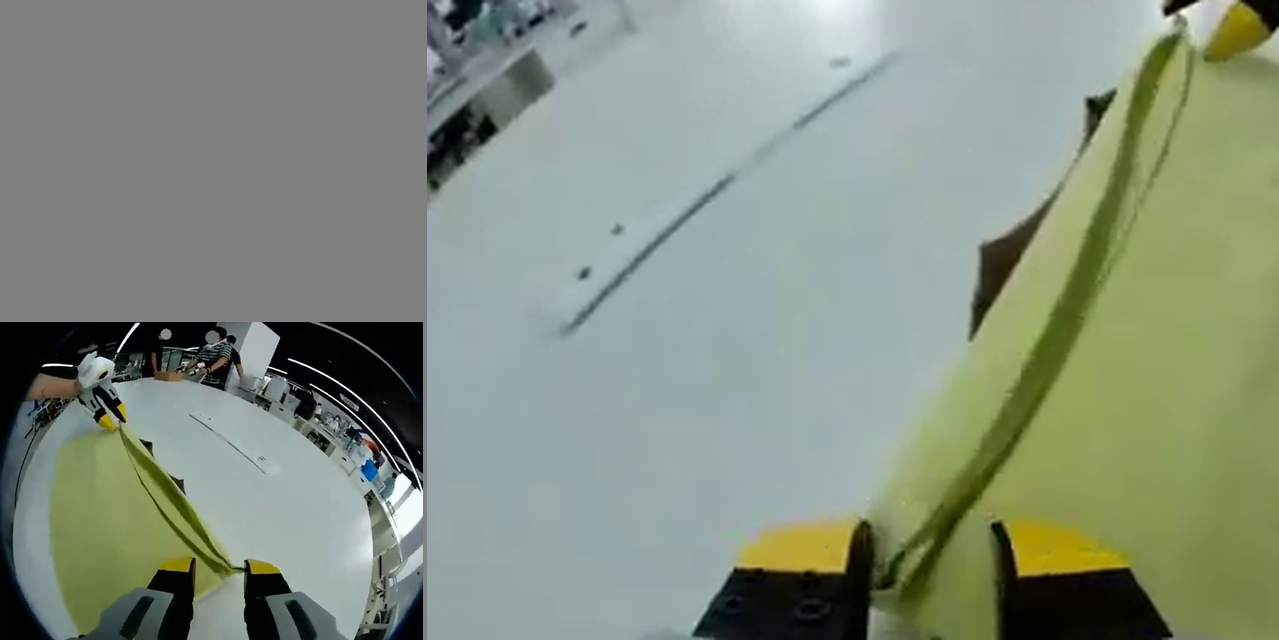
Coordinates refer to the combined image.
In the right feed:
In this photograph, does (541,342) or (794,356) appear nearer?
(794,356)

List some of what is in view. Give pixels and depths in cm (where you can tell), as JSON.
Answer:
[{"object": "yellow garment", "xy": [1267, 390], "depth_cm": 12.3}, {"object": "white table", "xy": [544, 438], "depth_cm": 20.4}, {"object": "dark template", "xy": [1007, 257]}]

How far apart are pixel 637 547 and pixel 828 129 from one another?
24.2 cm

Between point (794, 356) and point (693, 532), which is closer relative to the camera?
point (693, 532)

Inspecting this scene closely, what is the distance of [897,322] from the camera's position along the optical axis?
18.8 cm

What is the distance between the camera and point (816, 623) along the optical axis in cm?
7.5

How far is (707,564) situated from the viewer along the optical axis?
0.492 feet

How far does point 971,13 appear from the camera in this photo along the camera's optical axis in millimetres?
366

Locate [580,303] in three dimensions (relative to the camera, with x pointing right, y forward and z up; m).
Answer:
(-0.150, 0.253, 0.008)

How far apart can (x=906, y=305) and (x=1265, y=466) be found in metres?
0.139

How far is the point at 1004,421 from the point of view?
0.459ft

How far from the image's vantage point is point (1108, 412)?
0.139 meters

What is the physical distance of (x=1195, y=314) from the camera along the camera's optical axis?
0.484ft

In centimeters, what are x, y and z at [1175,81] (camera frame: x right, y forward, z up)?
(17.8, 22.4, 13.7)

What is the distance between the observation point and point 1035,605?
0.250 feet

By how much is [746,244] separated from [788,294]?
45 mm

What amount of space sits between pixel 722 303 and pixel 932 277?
9.2 centimetres

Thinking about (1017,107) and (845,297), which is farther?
(1017,107)
